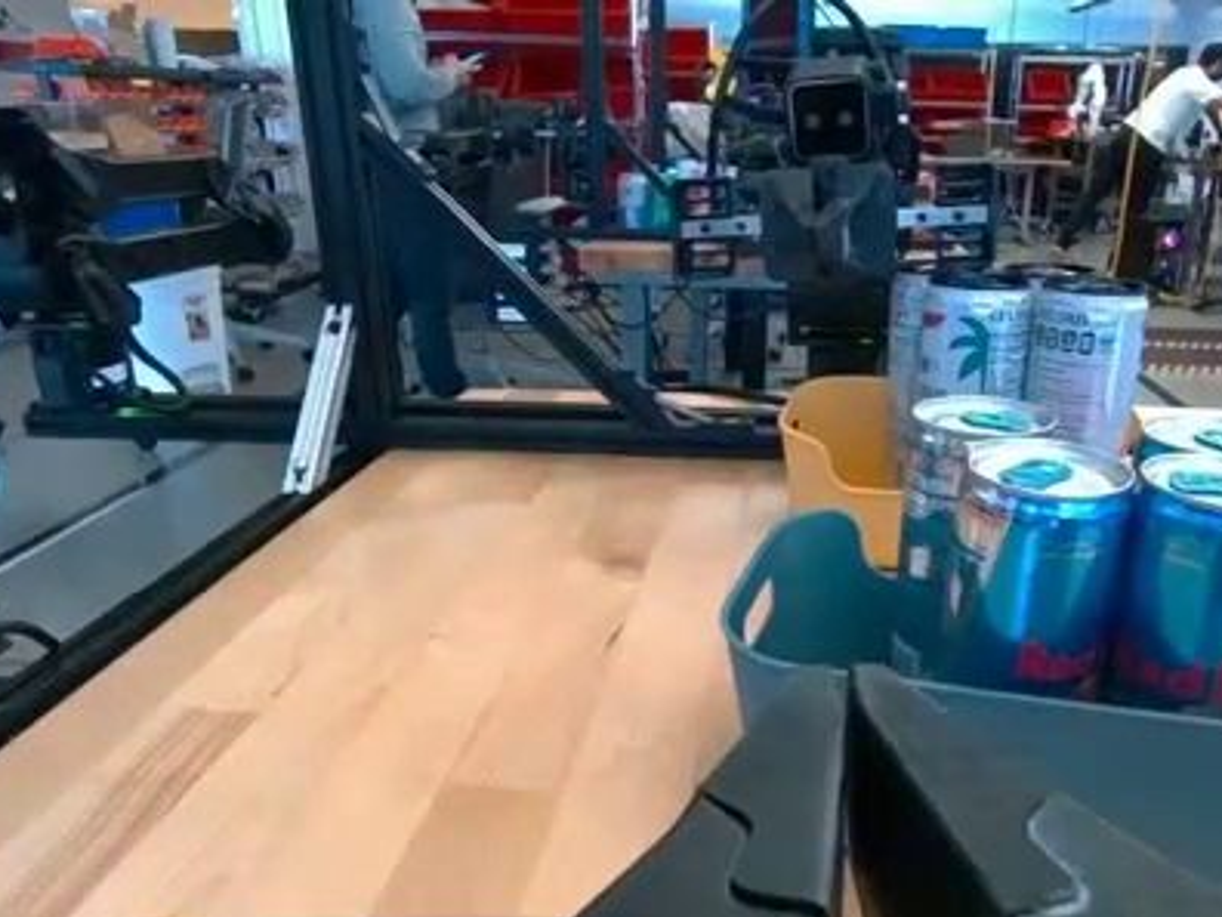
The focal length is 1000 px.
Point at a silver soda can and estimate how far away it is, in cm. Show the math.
Position in the image: (1090, 310)
Opposite edges: (1028, 356), (1138, 368)
Span in pixels = √((1138 - 1028)² + (368 - 356)²) = 111 px
Physical span ≈ 5.6 cm
Depth = focal length · physical span / span in pixels = 1000 · 5.6 / 111 = 50.5 cm
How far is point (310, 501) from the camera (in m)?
0.678
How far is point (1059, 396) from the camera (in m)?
0.519
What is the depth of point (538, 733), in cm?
42.0
